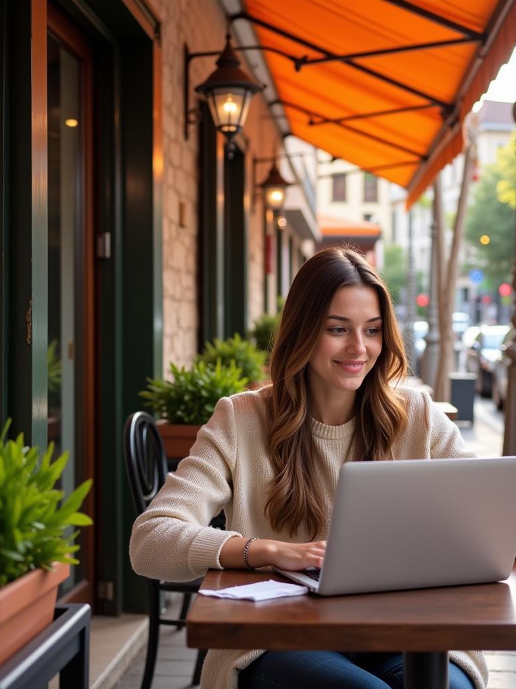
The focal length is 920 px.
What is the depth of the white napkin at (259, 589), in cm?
176.7
